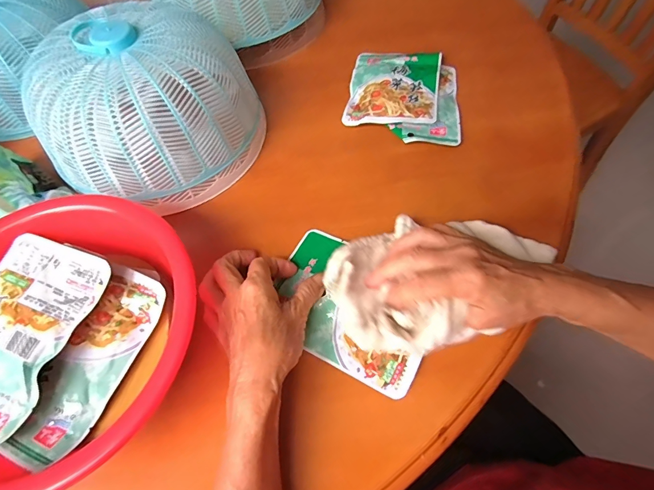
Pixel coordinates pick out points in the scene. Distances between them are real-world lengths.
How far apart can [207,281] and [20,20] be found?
1.321 feet

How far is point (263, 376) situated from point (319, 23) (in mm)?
512

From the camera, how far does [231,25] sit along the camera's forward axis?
1.600 ft

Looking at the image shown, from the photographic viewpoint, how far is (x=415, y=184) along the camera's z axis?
0.418m

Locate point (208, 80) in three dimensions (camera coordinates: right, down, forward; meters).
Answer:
(-0.117, -0.163, 0.377)

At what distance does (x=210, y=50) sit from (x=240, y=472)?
0.374 meters

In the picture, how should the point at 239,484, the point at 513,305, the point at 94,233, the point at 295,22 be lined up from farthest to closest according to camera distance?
the point at 295,22 → the point at 94,233 → the point at 513,305 → the point at 239,484

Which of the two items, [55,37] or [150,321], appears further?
[55,37]

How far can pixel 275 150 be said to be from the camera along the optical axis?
18.30 inches

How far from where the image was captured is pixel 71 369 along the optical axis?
293 mm

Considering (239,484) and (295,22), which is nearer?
(239,484)

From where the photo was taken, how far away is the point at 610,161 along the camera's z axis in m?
1.446

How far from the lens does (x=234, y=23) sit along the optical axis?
0.486 metres

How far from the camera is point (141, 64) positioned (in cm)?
34.8

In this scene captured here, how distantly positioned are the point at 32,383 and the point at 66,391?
2.4 centimetres

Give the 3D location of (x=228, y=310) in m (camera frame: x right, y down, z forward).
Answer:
(-0.082, 0.054, 0.318)

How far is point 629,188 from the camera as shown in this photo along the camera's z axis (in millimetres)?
1429

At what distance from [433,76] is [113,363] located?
0.467m

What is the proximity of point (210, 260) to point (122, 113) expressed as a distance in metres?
0.159

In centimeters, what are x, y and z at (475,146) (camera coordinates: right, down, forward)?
(17.0, -11.3, 43.7)

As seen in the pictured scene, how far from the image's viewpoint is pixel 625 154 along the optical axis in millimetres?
1402

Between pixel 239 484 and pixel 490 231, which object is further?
pixel 490 231

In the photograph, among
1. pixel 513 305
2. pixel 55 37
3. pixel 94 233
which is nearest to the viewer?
pixel 513 305
